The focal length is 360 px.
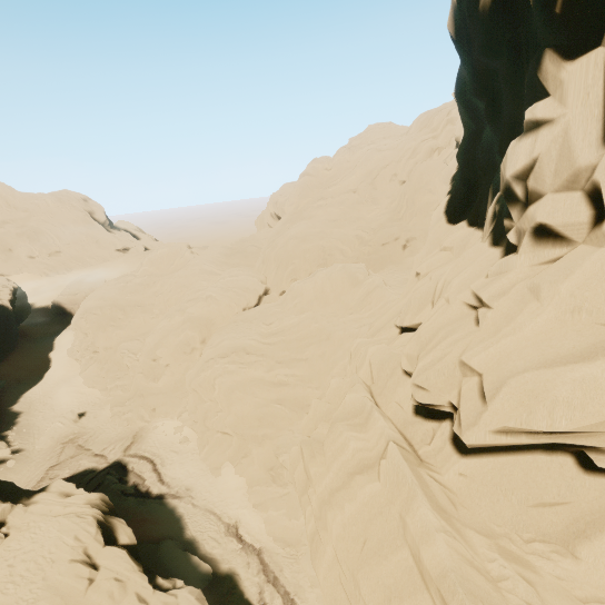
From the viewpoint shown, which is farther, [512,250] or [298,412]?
[298,412]

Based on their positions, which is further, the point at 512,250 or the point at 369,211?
the point at 369,211

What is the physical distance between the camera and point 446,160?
1870cm

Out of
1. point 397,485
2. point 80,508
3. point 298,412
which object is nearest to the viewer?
point 397,485

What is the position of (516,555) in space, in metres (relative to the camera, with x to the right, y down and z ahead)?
(3.81, 4.51, 6.74)

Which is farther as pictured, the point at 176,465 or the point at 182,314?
the point at 182,314

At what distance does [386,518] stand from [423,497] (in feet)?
4.96

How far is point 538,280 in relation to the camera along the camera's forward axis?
6.61 m

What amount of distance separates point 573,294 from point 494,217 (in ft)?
14.2

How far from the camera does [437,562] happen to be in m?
6.04

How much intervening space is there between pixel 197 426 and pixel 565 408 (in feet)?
105

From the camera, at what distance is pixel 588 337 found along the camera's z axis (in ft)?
18.5

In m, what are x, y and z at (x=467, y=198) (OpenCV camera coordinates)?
(6.32, -4.03, 13.89)

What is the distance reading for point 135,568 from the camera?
18.6 m

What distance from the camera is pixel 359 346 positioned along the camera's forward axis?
43.8ft

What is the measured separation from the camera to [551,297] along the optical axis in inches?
248

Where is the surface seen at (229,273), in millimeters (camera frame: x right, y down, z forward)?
(-8399, -3435, 40130)

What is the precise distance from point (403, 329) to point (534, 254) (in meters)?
5.96

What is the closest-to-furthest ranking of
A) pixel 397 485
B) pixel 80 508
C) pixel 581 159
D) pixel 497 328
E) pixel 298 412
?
1. pixel 581 159
2. pixel 497 328
3. pixel 397 485
4. pixel 80 508
5. pixel 298 412

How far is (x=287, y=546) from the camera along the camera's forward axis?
23.9m

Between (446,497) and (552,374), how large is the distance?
3.45m

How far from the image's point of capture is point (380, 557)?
7656 millimetres

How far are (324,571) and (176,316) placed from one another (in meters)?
31.9
